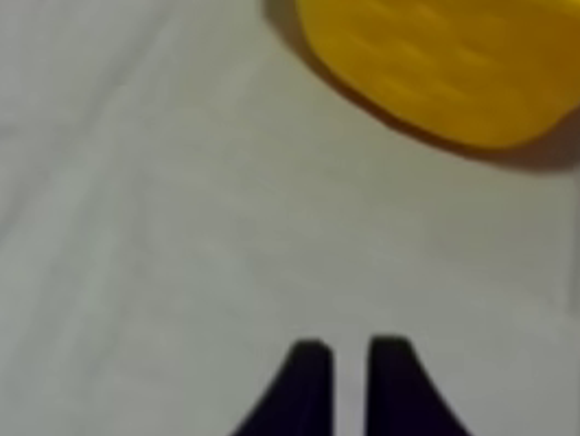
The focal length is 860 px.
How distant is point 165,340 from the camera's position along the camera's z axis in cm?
29.3

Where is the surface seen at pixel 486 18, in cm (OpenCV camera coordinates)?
(7.7, -7.9, 32.3)

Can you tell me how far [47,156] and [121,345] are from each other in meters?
0.089

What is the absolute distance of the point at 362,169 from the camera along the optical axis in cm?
36.7

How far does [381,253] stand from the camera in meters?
0.341

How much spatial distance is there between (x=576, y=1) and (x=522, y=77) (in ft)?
0.157

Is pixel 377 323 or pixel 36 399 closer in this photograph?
pixel 36 399

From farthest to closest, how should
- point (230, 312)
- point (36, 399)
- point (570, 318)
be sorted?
point (570, 318) > point (230, 312) > point (36, 399)

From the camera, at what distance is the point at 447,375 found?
312 millimetres

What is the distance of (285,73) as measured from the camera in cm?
39.4

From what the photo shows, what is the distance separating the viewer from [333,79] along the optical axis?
400 mm

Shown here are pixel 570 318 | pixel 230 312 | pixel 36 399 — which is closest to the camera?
pixel 36 399

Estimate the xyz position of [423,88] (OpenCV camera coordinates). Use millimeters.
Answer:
(58, -56, 364)

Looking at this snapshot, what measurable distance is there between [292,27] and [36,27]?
0.414 feet

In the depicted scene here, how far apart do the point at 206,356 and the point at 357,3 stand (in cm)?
16.0

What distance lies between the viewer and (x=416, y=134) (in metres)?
0.389

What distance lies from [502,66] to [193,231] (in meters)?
0.141

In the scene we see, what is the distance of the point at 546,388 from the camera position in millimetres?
318

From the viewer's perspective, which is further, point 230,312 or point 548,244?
point 548,244

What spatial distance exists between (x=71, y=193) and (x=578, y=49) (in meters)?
0.208

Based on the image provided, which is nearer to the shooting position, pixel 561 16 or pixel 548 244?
pixel 561 16

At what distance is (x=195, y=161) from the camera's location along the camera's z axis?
348 mm

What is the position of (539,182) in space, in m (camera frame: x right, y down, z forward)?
(0.117, -0.017, 0.390)
